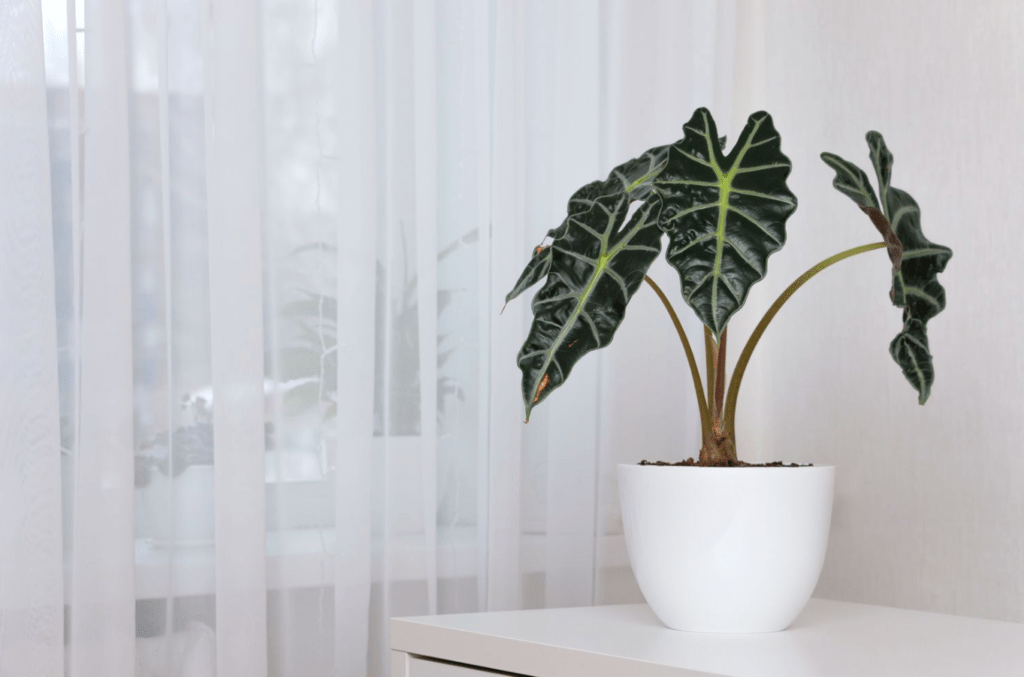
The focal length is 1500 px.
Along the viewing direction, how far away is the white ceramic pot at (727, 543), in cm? Around 113 cm.
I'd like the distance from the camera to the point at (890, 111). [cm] Around 143 cm.
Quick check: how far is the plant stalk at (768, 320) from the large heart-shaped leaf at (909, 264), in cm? Around 12 cm.
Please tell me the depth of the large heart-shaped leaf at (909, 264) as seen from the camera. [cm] Around 115 cm.
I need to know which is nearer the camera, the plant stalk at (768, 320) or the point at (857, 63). The plant stalk at (768, 320).
